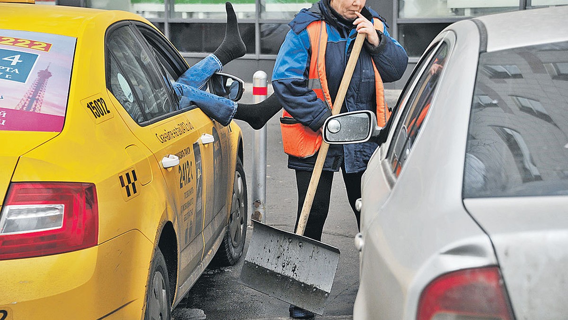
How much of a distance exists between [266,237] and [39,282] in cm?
210

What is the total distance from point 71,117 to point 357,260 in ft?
10.3

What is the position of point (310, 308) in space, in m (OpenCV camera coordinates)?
(0.14, 0.79, 4.07)

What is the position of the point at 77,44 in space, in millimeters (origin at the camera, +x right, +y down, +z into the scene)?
(-831, -464, 3068)

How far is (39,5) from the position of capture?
364 cm

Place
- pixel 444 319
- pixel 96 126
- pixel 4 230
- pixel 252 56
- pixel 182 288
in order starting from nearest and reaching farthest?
pixel 444 319, pixel 4 230, pixel 96 126, pixel 182 288, pixel 252 56

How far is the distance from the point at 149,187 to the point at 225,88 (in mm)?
2291

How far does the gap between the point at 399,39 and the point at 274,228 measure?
1065 centimetres

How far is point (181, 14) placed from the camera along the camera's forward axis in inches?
608

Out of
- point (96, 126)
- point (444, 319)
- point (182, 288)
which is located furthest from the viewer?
point (182, 288)

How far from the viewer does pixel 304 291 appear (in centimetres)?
413

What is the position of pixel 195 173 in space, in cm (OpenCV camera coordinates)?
(-44, 7, 377)

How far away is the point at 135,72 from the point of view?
3564mm

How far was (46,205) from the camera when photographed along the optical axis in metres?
2.35

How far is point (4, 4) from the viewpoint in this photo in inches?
140

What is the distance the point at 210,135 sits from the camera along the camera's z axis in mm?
4184

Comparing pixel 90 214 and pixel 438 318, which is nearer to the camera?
pixel 438 318

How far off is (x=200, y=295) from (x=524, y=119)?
122 inches

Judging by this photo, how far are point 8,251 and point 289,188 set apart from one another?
5.55 metres

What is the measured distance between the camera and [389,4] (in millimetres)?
14203

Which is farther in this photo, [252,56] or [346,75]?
[252,56]

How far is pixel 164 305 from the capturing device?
3.20 m

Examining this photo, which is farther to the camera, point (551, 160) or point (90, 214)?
point (90, 214)
